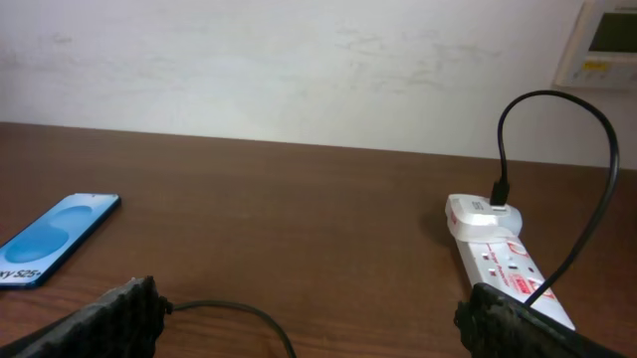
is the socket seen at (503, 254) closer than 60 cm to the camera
Yep.

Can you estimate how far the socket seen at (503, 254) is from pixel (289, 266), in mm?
The distance is about 222 mm.

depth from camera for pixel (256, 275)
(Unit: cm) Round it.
It's 33 cm away.

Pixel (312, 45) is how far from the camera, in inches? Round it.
Pixel (312, 45) sits about 22 in away.

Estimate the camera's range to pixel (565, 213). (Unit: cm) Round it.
Maybe 45 cm.

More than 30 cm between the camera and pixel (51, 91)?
Yep.

